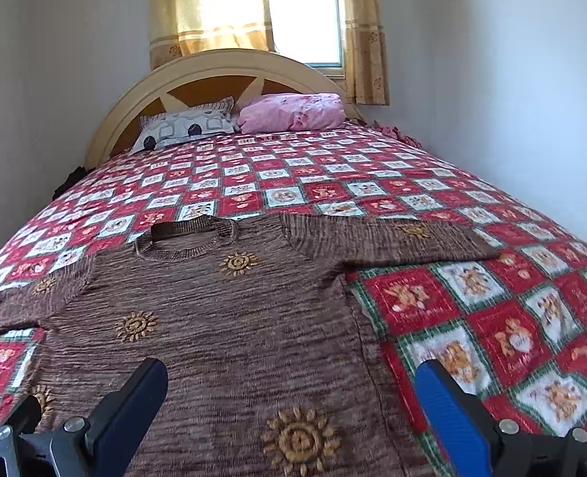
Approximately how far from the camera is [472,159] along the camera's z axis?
1.72 m

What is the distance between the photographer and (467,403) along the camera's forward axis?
0.231 feet

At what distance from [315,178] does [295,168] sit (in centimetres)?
11.6

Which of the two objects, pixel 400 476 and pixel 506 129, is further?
pixel 506 129

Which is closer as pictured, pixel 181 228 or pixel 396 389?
pixel 396 389

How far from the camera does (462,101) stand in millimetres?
1665

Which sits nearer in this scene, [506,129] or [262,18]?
[506,129]

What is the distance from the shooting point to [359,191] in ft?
2.18

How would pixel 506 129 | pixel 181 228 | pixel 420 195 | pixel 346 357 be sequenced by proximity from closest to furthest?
pixel 346 357, pixel 181 228, pixel 420 195, pixel 506 129

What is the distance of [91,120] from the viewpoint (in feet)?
5.25

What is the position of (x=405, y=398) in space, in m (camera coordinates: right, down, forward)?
(0.095, 0.131, 0.212)

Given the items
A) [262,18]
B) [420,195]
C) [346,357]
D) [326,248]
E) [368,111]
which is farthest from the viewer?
[368,111]

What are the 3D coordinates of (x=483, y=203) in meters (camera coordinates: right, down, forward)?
(0.440, -0.093, 0.595)

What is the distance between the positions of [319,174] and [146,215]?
1.479 feet

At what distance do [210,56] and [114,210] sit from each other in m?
1.41

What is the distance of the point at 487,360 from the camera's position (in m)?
0.23

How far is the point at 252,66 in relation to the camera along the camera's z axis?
65.51 inches

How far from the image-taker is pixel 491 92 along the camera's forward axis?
1365mm

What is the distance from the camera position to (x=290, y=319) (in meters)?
0.29

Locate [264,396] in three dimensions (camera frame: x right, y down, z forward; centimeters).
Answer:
(-2.5, 13.1, 22.2)

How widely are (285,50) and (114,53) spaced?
1.16 meters

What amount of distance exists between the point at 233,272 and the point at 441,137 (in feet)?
7.19

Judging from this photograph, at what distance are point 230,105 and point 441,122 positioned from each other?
1.53 metres
